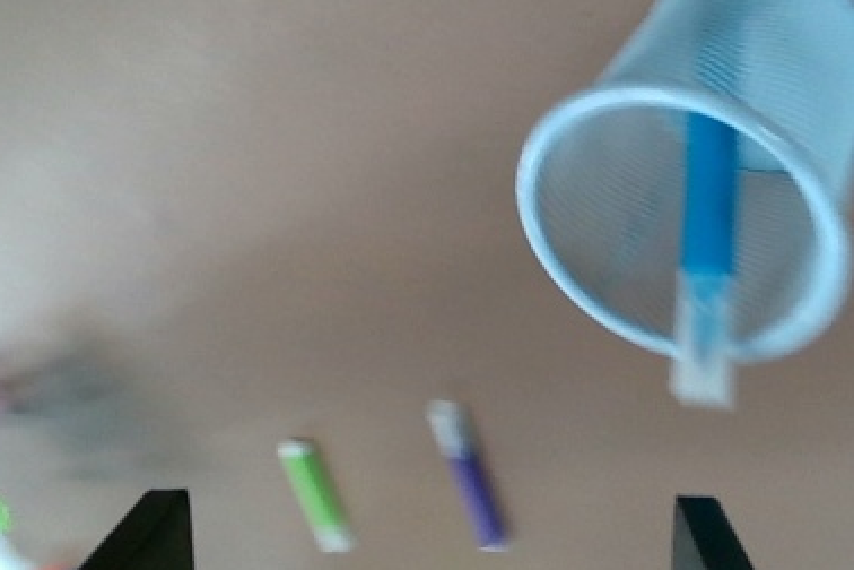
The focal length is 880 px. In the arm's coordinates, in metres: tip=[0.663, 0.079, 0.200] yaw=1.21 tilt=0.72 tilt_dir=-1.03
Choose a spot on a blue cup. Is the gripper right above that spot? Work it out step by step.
Blue cup: pixel (787, 87)
Spot straight below the gripper: (687, 136)
Gap right in the image ≈ 0.019 m
Gap up in the image ≈ 0.000 m
Image right, in the arm's axes = (cos(yaw), sin(yaw)) = (cos(1.21), sin(1.21)) = (0.353, 0.936)
Image up, in the arm's axes = (-sin(yaw), cos(yaw)) = (-0.936, 0.353)
Move = gap right × image right + gap up × image up = 0.019 × (0.353, 0.936) + 0.000 × (-0.936, 0.353) = (0.007, 0.018) m
New position = tip + move = (0.663, 0.079) + (0.007, 0.018) = (0.670, 0.097) m
Distance to move = √(0.007² + 0.018²) = 0.019 m
Lined up (within 0.02 m)? 0.019 < 0.02, so yes
